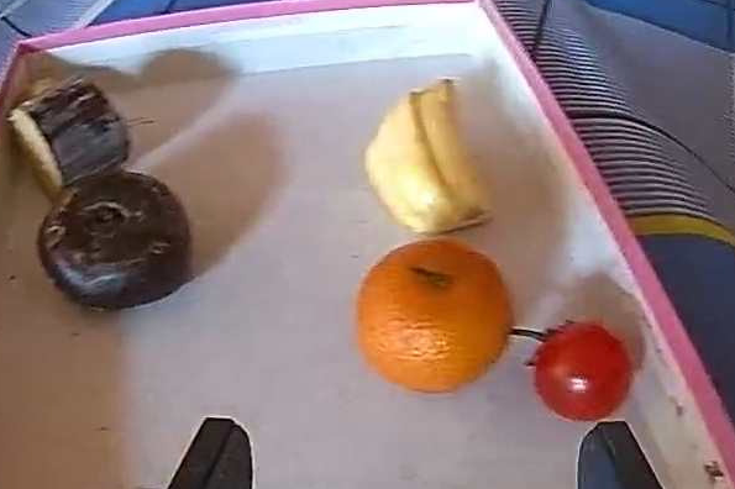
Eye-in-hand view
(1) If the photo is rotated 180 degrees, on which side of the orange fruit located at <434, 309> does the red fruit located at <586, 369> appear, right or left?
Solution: Left
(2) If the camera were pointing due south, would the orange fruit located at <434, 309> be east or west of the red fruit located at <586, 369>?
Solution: East
